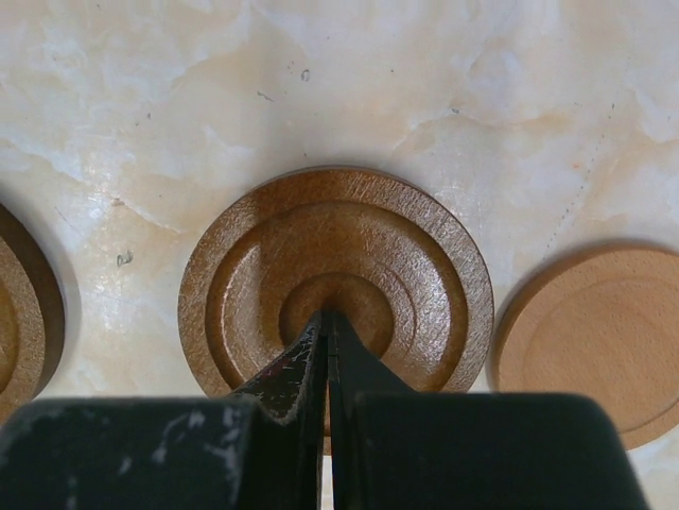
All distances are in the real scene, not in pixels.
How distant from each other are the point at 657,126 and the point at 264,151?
13.1 centimetres

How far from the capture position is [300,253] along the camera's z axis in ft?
0.460

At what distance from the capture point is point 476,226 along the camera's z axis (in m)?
0.146

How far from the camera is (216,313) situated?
14.5cm

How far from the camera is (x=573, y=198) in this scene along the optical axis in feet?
0.472

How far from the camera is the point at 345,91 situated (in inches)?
5.16

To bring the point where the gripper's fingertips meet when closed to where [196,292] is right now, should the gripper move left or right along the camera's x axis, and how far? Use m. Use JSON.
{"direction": "left", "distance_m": 0.045}

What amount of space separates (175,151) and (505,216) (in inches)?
4.48

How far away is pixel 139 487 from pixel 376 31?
0.432ft

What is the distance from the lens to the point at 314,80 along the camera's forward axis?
0.130 m

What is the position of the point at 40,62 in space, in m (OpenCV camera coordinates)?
(-0.091, -0.060, 0.126)

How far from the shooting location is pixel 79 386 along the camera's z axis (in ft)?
0.528

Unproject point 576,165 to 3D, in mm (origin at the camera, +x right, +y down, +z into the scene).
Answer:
(81, -32, 140)

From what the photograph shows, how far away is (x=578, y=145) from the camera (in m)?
0.138

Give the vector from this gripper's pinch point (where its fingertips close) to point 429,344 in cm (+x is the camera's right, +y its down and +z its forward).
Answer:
(3.6, 1.1, 0.1)

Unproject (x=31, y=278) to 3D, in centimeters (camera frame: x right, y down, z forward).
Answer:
(-10.2, 0.7, 13.6)

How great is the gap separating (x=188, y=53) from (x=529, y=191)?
0.120 meters

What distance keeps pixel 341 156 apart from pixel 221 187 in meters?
0.041

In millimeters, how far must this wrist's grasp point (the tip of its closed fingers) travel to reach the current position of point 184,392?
68

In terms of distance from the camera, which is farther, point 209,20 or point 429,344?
point 429,344

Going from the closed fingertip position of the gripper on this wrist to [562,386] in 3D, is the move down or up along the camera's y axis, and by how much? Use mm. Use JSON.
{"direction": "down", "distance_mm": 29}

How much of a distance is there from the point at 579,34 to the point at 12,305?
205 mm

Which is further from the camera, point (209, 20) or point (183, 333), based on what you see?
point (183, 333)

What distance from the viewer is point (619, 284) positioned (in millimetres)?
148
